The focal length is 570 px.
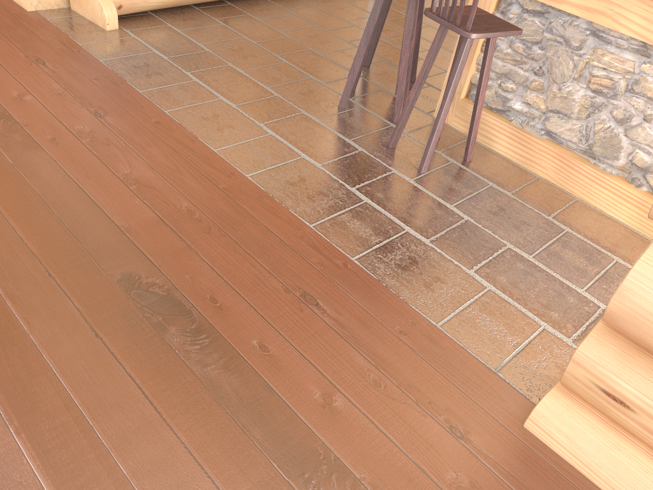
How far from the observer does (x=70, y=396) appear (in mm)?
1908

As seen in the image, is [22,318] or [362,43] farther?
[362,43]

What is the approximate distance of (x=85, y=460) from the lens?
5.75 ft

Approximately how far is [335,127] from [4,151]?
1.91 meters

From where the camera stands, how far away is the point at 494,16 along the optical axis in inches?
126

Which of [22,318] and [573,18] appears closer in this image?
[22,318]

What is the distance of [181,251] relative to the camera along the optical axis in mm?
2550

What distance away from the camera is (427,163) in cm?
339

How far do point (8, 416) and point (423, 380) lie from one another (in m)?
1.45

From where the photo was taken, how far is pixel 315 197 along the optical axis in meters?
3.05

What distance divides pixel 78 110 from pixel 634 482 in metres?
3.29

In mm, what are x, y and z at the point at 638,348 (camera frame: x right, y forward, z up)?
(1040, 1889, -346)

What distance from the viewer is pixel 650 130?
10.3ft

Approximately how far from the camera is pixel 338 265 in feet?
8.69

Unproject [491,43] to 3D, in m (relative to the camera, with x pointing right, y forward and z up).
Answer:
(0.92, 3.13, 1.12)

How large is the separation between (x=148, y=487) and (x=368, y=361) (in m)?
0.92

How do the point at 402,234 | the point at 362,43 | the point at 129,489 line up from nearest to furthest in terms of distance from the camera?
the point at 129,489 < the point at 402,234 < the point at 362,43

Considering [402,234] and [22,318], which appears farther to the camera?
[402,234]

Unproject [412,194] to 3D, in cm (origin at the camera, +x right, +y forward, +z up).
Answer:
(49, 323, 29)

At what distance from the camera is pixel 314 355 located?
222cm

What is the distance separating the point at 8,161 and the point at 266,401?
1891 millimetres

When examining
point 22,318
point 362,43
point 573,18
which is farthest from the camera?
point 362,43

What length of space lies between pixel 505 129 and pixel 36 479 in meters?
3.21
